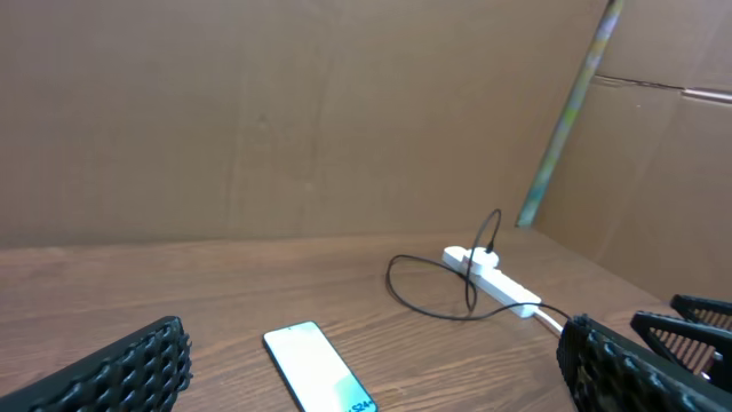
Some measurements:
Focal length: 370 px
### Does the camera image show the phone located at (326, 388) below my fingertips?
Yes.

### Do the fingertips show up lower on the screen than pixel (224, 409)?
No.

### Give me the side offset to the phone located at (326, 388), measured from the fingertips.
Left: 4.4 centimetres.

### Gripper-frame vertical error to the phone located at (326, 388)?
Down: 28.9 centimetres.

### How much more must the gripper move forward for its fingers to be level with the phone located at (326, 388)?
20.9 centimetres.

